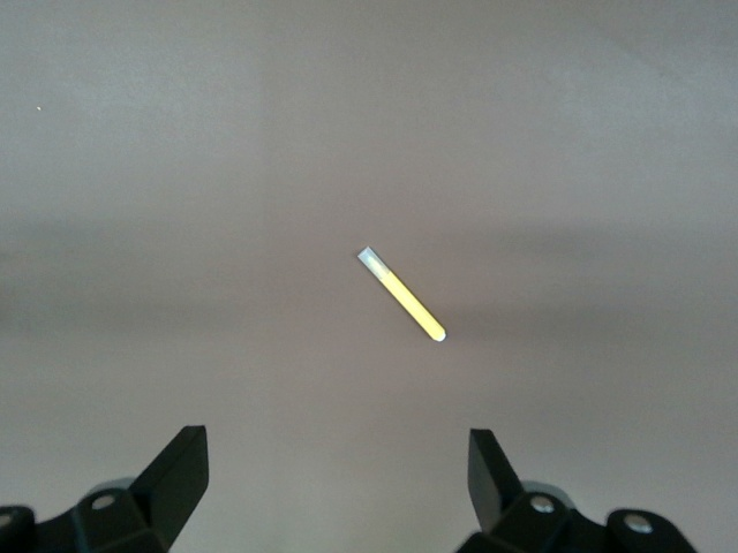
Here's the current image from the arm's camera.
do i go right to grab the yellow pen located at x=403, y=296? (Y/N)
Y
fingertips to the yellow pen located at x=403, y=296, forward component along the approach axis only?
32.2 cm
